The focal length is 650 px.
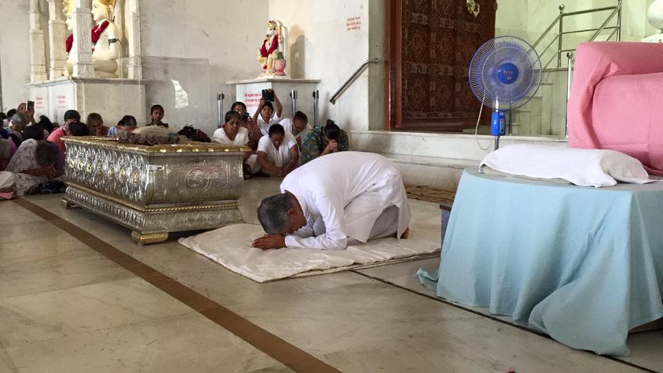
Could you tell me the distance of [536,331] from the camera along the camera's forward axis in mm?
2730

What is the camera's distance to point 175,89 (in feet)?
35.2

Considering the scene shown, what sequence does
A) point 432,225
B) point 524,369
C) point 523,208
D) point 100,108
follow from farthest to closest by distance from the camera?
point 100,108 → point 432,225 → point 523,208 → point 524,369

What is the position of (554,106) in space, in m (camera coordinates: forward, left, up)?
(8.66, -2.96, 1.07)

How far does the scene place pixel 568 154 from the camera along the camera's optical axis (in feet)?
9.08

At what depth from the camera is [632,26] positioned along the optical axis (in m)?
9.21

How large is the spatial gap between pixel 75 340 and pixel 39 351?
0.15 meters

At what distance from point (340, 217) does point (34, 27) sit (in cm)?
1064

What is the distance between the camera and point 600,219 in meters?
2.51

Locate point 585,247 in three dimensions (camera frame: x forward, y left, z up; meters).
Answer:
(2.56, -1.00, -0.24)

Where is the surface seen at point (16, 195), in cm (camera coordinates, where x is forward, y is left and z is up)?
(701, 337, -10)

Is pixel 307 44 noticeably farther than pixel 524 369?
Yes

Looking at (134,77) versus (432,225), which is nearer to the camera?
(432,225)

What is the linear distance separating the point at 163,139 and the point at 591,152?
3.28m

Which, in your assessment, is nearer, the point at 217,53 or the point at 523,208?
the point at 523,208

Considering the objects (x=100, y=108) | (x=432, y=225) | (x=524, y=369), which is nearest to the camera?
(x=524, y=369)

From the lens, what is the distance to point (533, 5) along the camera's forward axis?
1097cm

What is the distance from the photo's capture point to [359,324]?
2.88 metres

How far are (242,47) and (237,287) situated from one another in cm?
859

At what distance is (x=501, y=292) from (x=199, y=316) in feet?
4.51

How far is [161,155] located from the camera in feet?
14.8

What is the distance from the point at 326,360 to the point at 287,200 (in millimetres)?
1588

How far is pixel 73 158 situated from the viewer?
20.1 feet
